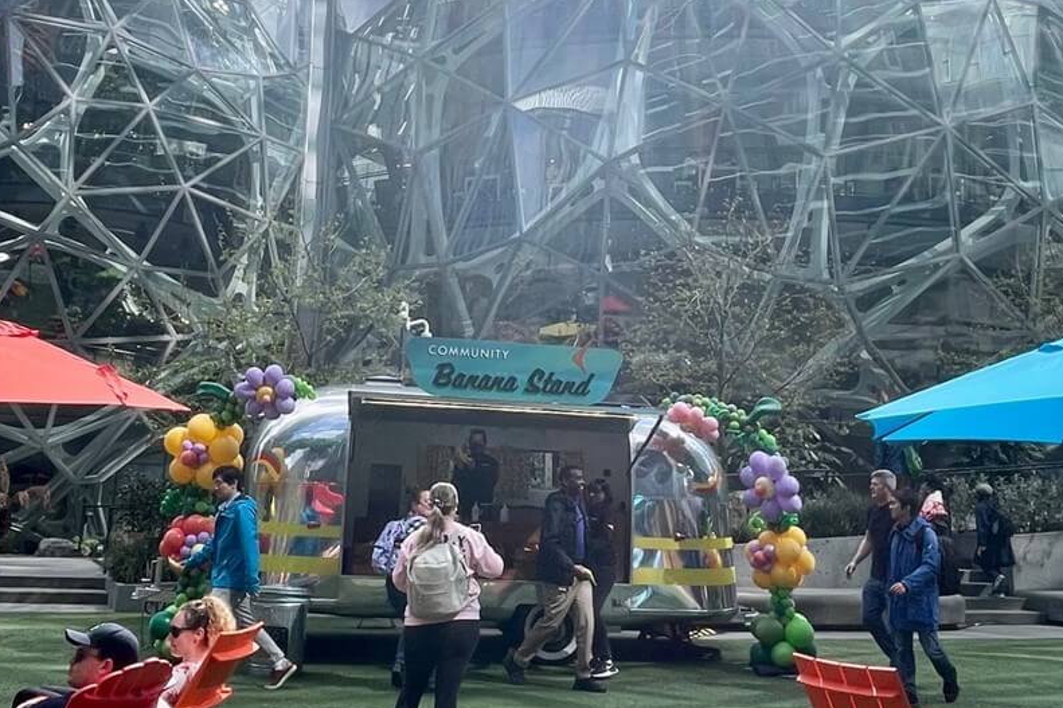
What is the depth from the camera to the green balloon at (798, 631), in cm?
1133.6
